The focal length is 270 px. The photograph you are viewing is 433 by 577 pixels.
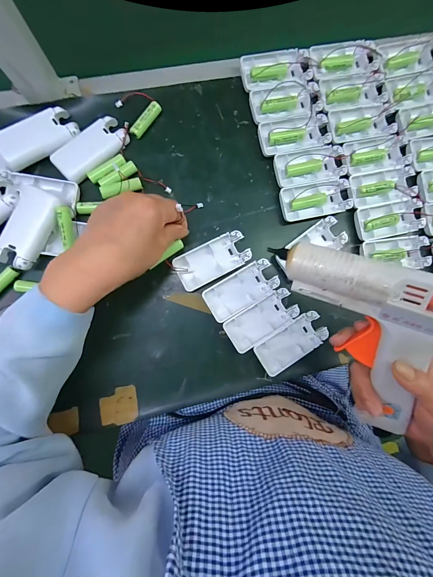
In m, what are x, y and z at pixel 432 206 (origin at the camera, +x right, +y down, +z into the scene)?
(0.299, -0.114, 0.374)

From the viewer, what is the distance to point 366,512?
17.9 cm

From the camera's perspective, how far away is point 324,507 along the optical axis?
0.177 metres

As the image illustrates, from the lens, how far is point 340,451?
0.240 meters

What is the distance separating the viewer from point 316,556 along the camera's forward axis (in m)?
0.150

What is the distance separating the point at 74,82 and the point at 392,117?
42.9cm

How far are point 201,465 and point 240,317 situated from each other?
177 mm

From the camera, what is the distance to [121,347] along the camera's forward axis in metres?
0.339

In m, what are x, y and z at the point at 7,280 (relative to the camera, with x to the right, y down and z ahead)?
(-0.244, -0.009, 0.315)

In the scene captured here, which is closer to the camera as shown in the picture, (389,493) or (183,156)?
(389,493)

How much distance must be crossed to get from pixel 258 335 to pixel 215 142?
26.2 centimetres

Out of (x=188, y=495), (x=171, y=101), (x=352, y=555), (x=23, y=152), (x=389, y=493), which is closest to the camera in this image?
(x=352, y=555)

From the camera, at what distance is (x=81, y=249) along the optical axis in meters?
0.228

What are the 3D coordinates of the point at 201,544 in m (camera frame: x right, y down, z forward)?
(-0.009, 0.150, 0.158)

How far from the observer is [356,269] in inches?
9.24

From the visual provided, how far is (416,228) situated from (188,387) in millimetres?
371

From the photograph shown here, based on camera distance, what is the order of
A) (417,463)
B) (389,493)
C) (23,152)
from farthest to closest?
(23,152) > (417,463) > (389,493)

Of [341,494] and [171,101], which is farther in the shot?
[171,101]

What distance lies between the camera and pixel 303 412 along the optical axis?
309 mm

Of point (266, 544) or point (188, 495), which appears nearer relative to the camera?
point (266, 544)

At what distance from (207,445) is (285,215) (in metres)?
0.280

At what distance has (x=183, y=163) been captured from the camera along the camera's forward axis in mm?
353

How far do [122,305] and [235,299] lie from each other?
143 millimetres
